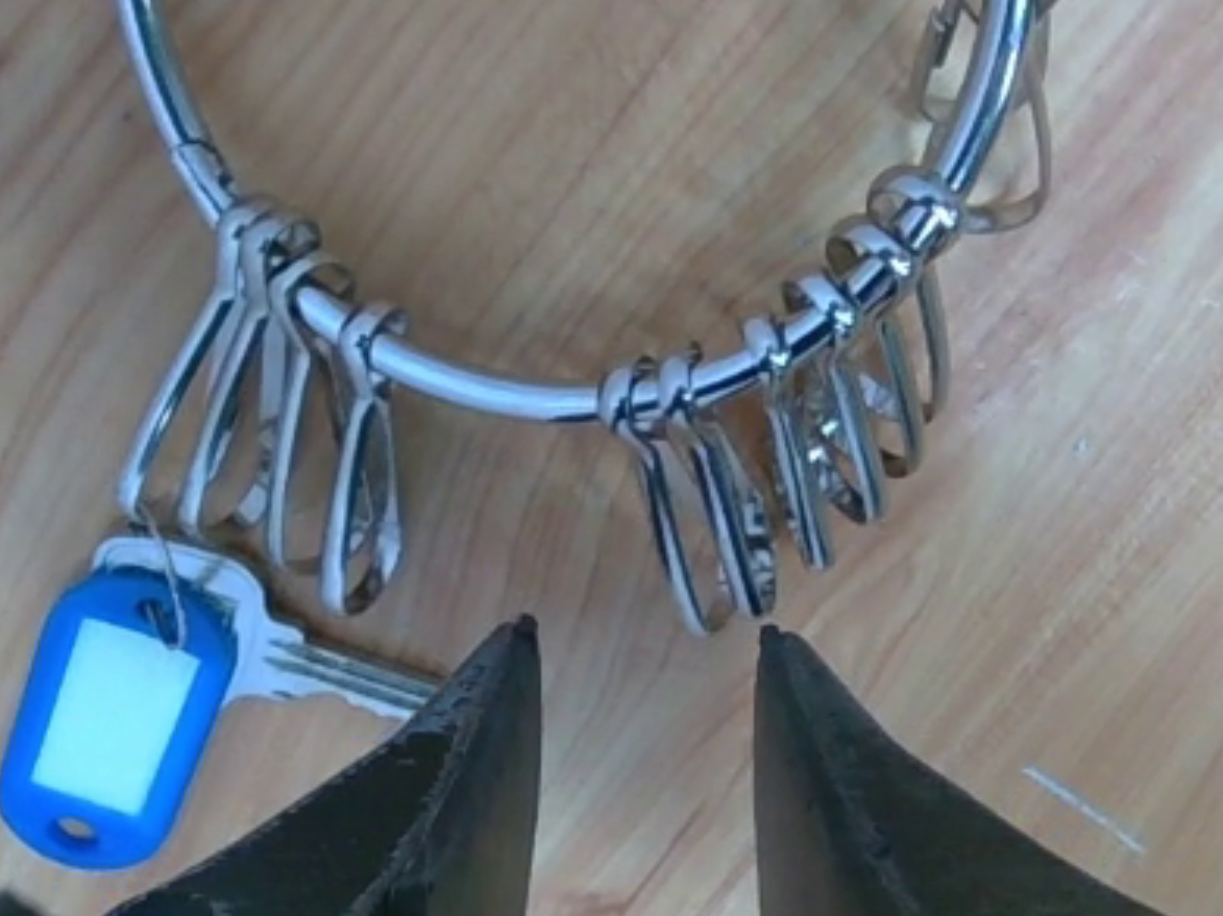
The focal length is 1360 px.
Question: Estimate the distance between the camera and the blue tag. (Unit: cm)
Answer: Approximately 16.1cm.

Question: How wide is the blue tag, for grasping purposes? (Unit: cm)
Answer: Approximately 2.2cm.

